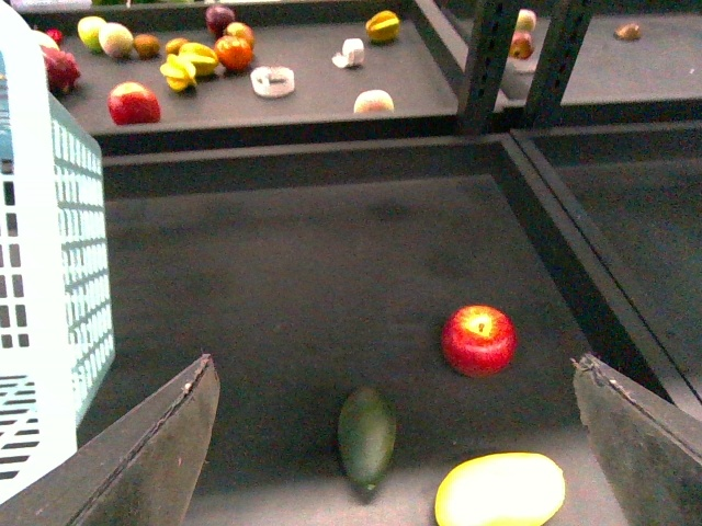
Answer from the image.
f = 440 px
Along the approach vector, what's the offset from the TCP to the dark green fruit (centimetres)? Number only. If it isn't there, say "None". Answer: 19.8
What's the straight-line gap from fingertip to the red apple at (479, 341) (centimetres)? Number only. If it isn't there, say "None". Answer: 39.7
